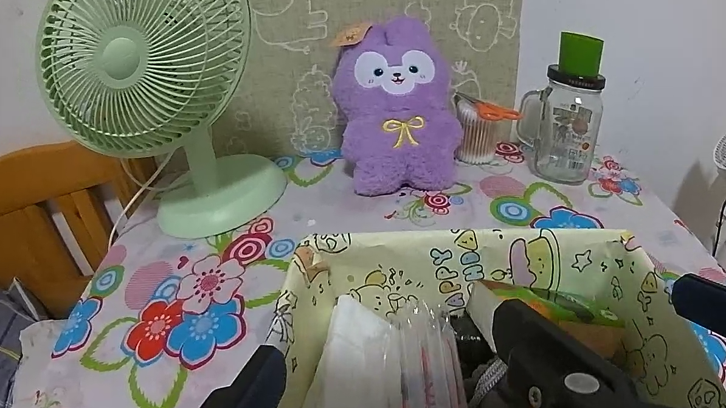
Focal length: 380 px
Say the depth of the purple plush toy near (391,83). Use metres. 0.379m, roughly.
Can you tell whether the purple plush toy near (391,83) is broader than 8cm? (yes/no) yes
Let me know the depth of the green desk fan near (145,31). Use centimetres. Maybe 19.2cm.
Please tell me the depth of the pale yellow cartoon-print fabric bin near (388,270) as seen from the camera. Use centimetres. I'd estimate 19.7cm.
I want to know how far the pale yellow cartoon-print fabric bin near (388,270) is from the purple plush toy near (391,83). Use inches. 10.4in or so.
